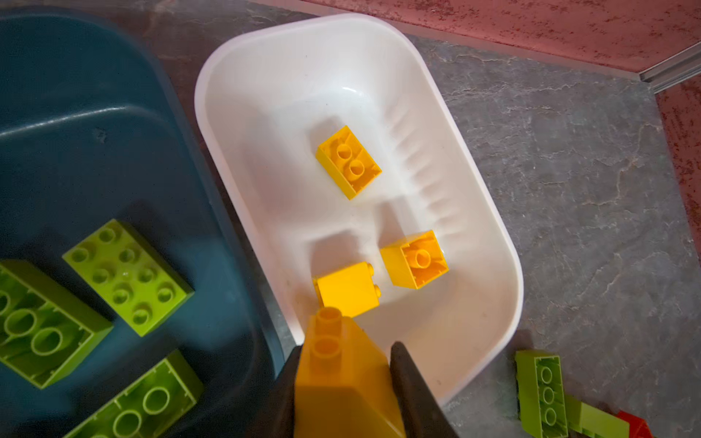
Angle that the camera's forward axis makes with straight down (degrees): 19
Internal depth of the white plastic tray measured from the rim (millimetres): 64
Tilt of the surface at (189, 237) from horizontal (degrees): 1
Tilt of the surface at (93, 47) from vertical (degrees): 14
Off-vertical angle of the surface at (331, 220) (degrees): 89
